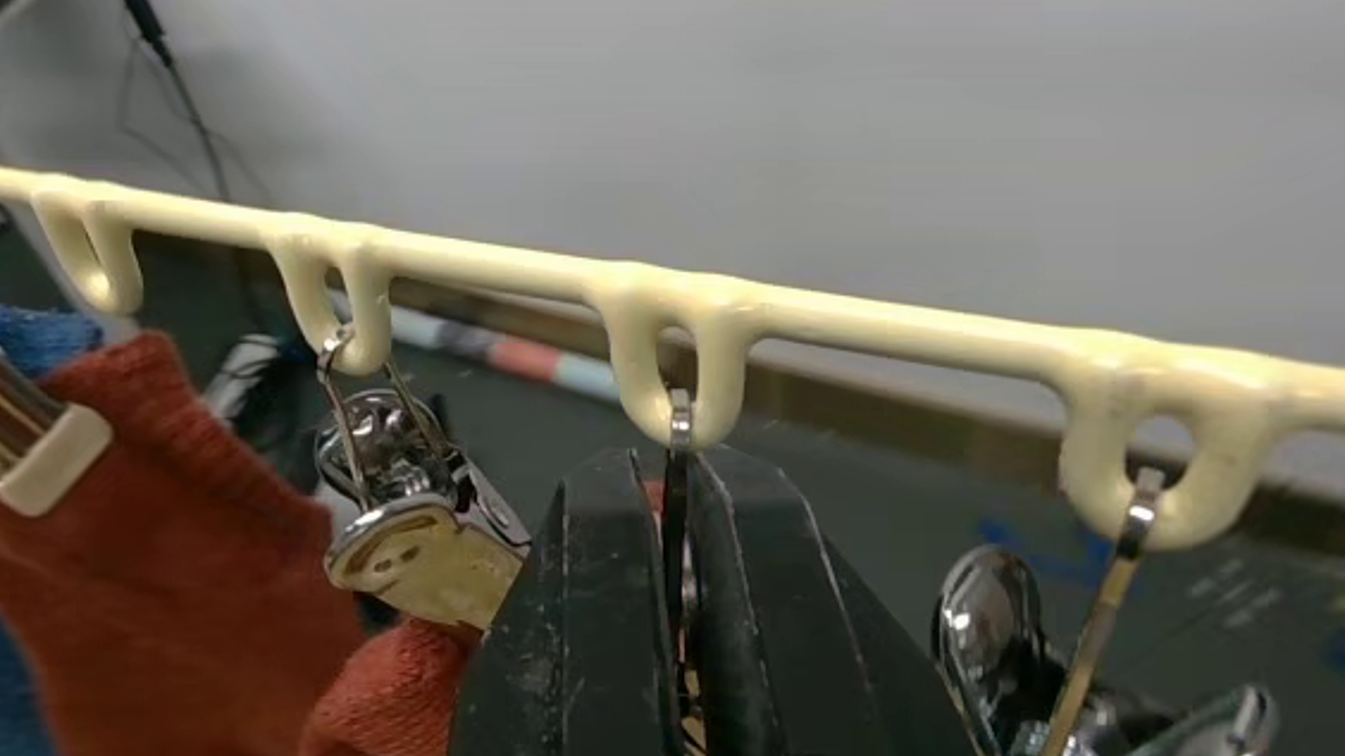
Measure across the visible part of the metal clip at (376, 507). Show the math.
Actual span ~ 1.9 cm
Edge pixels: (334, 542), (452, 445)
Span in pixels = sqrt((452 - 334)**2 + (542 - 445)**2) = 153 px
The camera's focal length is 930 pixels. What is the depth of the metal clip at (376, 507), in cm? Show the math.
Depth = focal length * actual span / span in pixels = 930 * 1.9 / 153 = 11.5 cm
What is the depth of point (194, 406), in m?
0.179
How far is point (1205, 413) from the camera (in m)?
0.089
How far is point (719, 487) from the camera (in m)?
0.087
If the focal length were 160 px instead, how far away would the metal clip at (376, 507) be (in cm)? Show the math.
Depth = focal length * actual span / span in pixels = 160 * 1.9 / 153 = 2.0 cm
